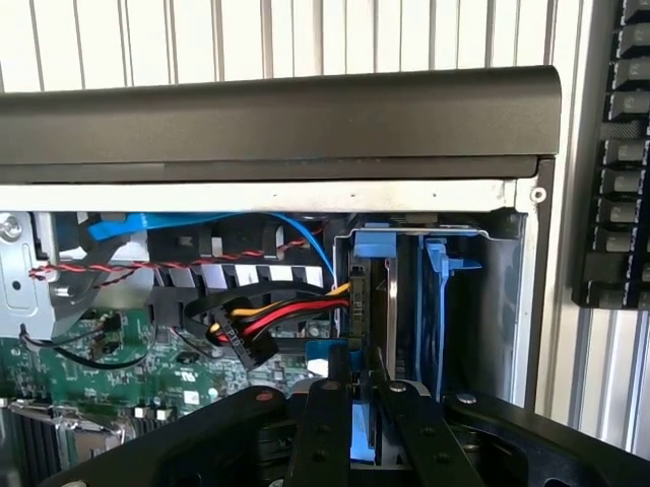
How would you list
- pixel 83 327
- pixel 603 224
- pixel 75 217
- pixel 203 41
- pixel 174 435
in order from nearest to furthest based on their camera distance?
pixel 174 435 → pixel 75 217 → pixel 603 224 → pixel 203 41 → pixel 83 327

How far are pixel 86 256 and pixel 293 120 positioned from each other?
0.132 meters

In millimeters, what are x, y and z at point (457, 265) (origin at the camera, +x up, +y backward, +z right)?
(-8, -182, 61)

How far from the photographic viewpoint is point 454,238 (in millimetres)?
188

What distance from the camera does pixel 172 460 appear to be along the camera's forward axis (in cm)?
7.9

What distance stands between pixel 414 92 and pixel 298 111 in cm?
4.0

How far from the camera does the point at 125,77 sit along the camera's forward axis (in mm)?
329

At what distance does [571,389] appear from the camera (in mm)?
313

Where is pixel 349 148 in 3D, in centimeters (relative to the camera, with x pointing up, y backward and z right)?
(3.4, -13.7, 0.9)

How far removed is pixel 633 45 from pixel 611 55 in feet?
0.051

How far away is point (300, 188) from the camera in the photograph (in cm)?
14.4

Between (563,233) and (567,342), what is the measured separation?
87 mm

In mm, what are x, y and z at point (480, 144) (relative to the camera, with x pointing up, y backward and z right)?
(34, -131, 51)

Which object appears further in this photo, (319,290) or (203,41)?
(203,41)

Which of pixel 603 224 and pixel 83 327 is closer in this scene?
pixel 603 224

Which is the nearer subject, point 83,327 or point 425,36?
point 425,36

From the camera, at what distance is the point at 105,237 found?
0.603 ft

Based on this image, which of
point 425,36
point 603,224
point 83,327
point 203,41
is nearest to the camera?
point 603,224

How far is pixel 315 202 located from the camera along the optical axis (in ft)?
0.472

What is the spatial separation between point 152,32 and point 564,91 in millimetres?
318

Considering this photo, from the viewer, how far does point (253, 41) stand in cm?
31.1

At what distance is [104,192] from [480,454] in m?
0.158

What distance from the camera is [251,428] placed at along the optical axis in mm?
94
